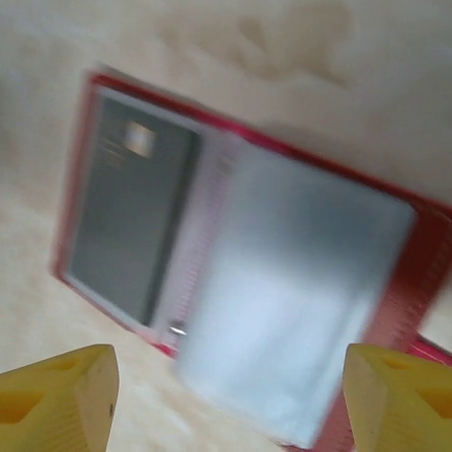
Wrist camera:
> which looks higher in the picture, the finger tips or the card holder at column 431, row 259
The card holder at column 431, row 259.
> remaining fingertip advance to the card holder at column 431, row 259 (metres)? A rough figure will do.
Approximately 0.03 m.
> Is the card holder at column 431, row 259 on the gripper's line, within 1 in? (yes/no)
No.
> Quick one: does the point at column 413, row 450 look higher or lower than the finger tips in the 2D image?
Lower.
